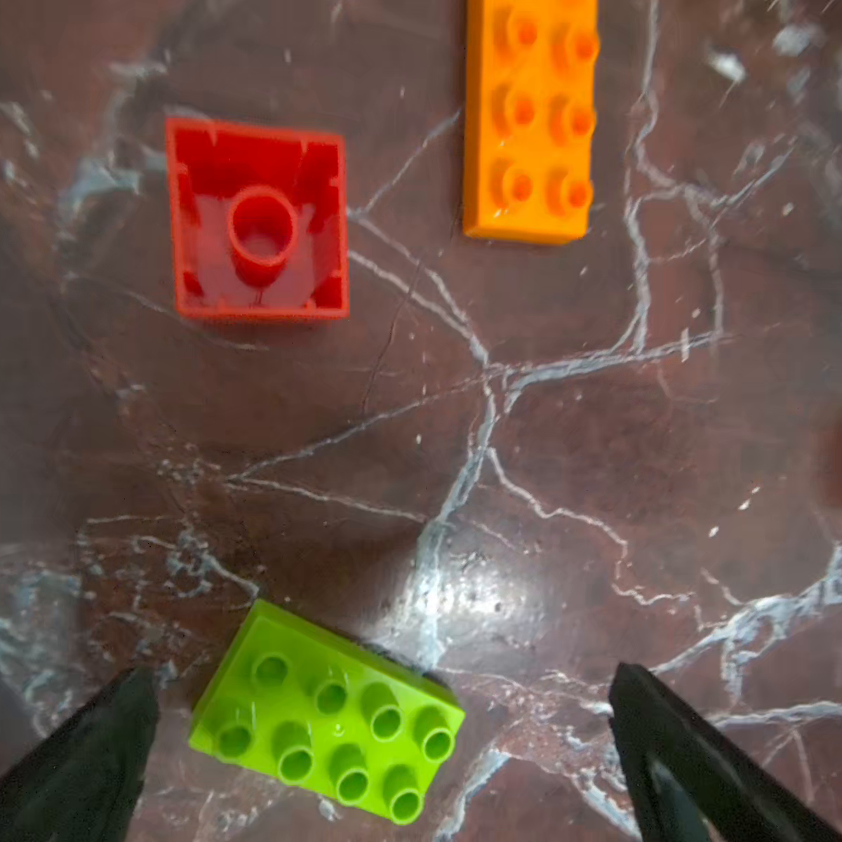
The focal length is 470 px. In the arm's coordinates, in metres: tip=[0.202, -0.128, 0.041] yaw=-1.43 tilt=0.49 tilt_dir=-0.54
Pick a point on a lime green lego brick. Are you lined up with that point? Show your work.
Lime green lego brick: pixel (328, 718)
Spot straight below the gripper: (342, 613)
Error right in the image ≈ -0.007 m
Error up in the image ≈ -0.016 m
Image right, in the arm's axes = (cos(yaw), sin(yaw)) = (cos(-1.43), sin(-1.43)) = (0.140, -0.990)
Image up, in the arm's axes = (-sin(yaw), cos(yaw)) = (0.990, 0.140)
Move = error right · image right + error up · image up = -0.007 · (0.140, -0.990) + (-0.016) · (0.990, 0.140) = (-0.017, 0.005) m
Goal = tip + move = (0.202, -0.128) + (-0.017, 0.005) = (0.185, -0.123) m
Length of the move = √((-0.017)² + 0.005²) = 0.018 m
Lined up (within 0.02 m)? 0.018 < 0.02, so yes
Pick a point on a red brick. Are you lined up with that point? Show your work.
Red brick: pixel (258, 218)
Spot straight below the gripper: (342, 613)
Error right in the image ≈ -0.021 m
Error up in the image ≈ 0.089 m
Image right, in the arm's axes = (cos(yaw), sin(yaw)) = (cos(-1.43), sin(-1.43)) = (0.140, -0.990)
Image up, in the arm's axes = (-sin(yaw), cos(yaw)) = (0.990, 0.140)
Move = error right · image right + error up · image up = -0.021 · (0.140, -0.990) + 0.089 · (0.990, 0.140) = (0.085, 0.033) m
Goal = tip + move = (0.202, -0.128) + (0.085, 0.033) = (0.287, -0.095) m
Length of the move = √(0.085² + 0.033²) = 0.091 m
Lined up (within 0.02 m)? 0.091 ≥ 0.02, so no
